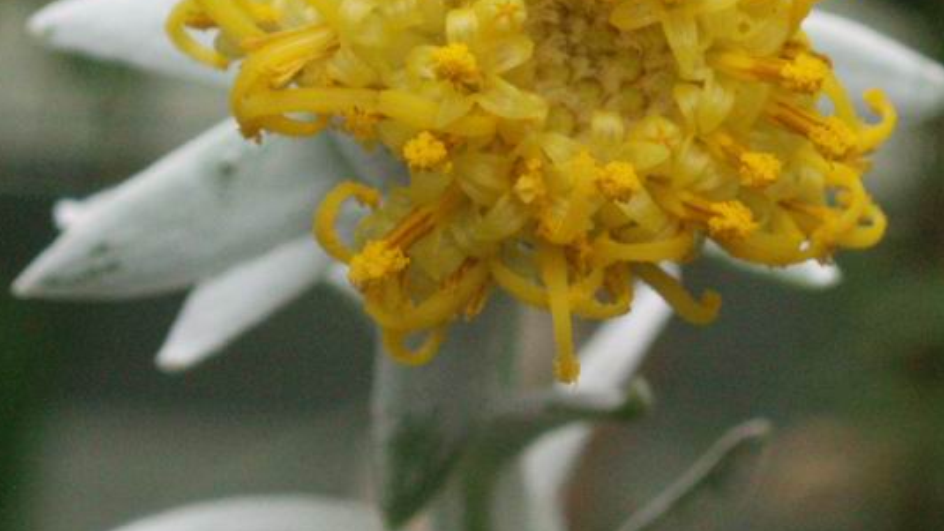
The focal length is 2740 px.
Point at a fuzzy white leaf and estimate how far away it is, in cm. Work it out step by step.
Position in the image: (194, 214)
Edges: (14, 284), (385, 161)
Span in pixels = √((385 − 14)² + (284 − 161)²) = 391 px
True span ≈ 1.1 cm
Distance from the camera = focal length × true span / span in pixels = 2740 × 1.1 / 391 = 7.7 cm
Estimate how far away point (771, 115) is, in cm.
8.0
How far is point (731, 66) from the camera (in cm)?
7.9
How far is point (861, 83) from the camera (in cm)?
8.7
